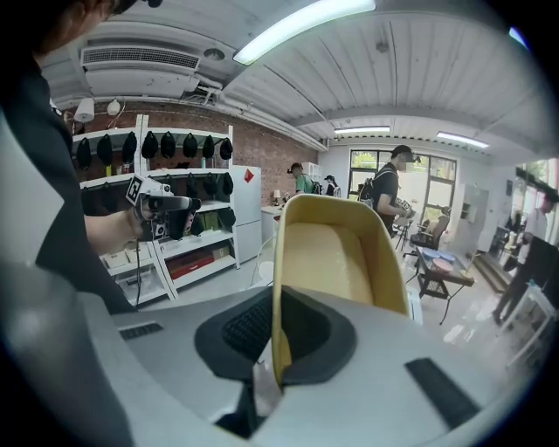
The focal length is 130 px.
### What's the distance from my viewpoint to the spot at pixel 217,237?
1.60 m

### Distance from the spot at pixel 265,102 to the spot at pixel 276,197?
2.02 m

### Which is more close to camera, the spot at pixel 294,136 or the spot at pixel 174,149?
the spot at pixel 174,149

### closest to cam between the spot at pixel 188,195 and the spot at pixel 276,197?
the spot at pixel 188,195

### Could you estimate how far the spot at pixel 176,123 is from the camera?
1.32 m

### How far back from the lens is the spot at pixel 265,102?
1.99 m

### What distance is there between the spot at pixel 188,195 and the spot at pixel 176,123?
1.22 m

